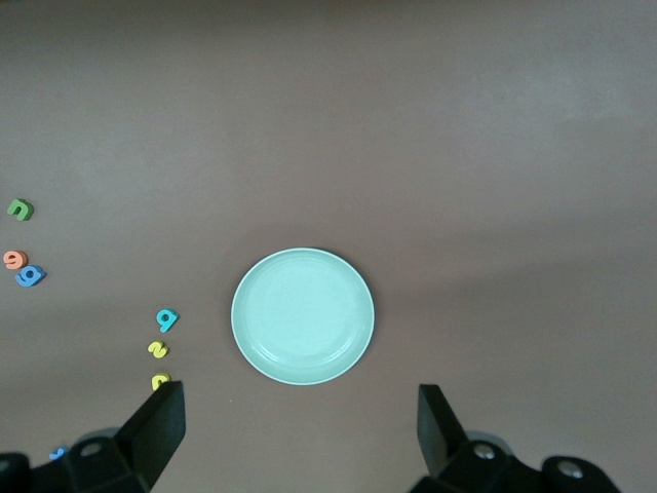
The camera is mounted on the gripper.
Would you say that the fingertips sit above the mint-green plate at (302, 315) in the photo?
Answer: No
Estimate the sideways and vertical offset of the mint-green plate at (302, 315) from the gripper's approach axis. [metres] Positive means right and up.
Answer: (-0.026, -0.084)
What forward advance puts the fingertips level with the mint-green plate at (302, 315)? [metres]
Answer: 0.402
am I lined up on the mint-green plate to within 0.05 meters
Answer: No
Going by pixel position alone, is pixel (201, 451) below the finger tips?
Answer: Yes
